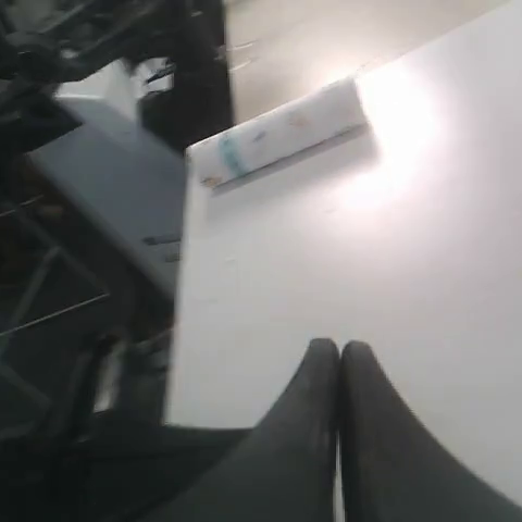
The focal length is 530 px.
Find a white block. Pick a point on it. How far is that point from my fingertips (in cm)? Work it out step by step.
Where the fingertips would meet: at (335, 381), depth ~ 12.0 cm
White block: at (286, 135), depth ~ 74.1 cm
Ahead = object depth - fingertip depth = 74.1 - 12.0 = 62.1 cm
Right of the fingertips ~ -7.0 cm
Down from the fingertips ~ -17.5 cm
Total distance = sqrt(ahead**2 + right**2 + down**2) = sqrt(62.1**2 + (-7.0)**2 + (-17.5)**2) = 64.9 cm
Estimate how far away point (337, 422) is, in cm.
10.0
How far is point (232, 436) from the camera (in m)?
0.246
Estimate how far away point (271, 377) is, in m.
0.488
